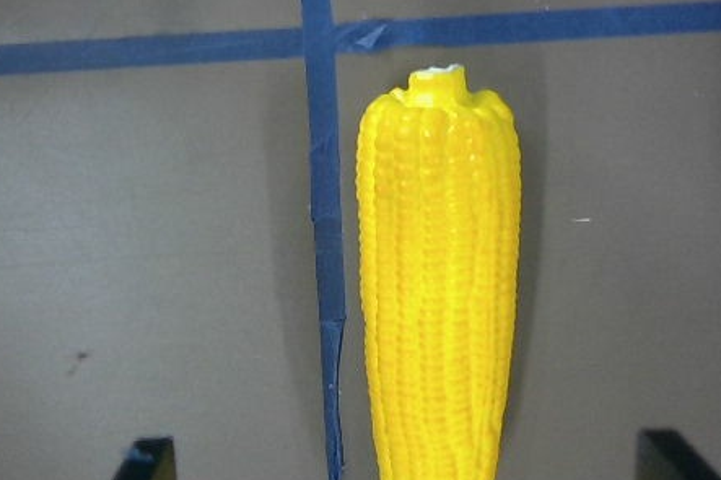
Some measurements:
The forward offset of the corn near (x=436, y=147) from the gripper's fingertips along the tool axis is 0.062 metres.
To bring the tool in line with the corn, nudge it right.
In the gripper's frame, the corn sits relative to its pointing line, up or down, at 0.061 metres up.
